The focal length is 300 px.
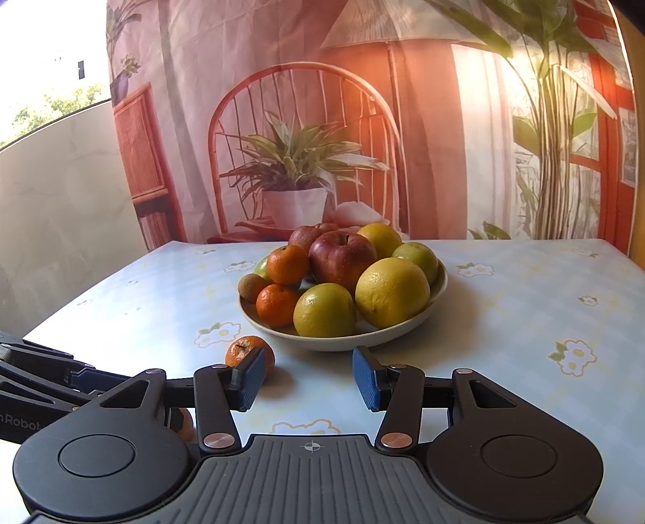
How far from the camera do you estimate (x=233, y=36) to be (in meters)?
0.441

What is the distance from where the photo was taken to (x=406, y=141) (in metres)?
0.452

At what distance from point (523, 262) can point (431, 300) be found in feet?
0.588

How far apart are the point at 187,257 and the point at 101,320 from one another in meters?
0.206

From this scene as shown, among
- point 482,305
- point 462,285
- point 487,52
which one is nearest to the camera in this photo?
point 482,305

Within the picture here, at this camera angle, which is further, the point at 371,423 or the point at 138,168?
the point at 138,168

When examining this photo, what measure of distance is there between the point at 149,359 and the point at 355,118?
472 mm

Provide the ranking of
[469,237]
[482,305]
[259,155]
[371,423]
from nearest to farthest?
[371,423] → [482,305] → [469,237] → [259,155]

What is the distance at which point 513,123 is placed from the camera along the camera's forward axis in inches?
14.39

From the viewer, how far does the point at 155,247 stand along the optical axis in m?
0.789

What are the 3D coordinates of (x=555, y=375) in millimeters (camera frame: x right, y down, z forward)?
(170, 65, 148)

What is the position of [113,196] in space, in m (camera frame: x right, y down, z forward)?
(-0.675, -0.295, 0.859)

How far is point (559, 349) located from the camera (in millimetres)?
167

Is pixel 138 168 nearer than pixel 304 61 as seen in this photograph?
No

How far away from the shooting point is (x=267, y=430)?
0.168 m

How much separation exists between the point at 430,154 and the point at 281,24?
0.367 m

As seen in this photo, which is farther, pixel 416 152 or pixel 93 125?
pixel 93 125

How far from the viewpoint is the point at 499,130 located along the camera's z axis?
0.383m

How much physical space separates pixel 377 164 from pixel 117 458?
529mm

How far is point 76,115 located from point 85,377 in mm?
1049

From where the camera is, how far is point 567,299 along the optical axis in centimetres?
21.4

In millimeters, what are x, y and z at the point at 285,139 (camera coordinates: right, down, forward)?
(-43, -268, 525)

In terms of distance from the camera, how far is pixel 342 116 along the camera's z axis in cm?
46.7
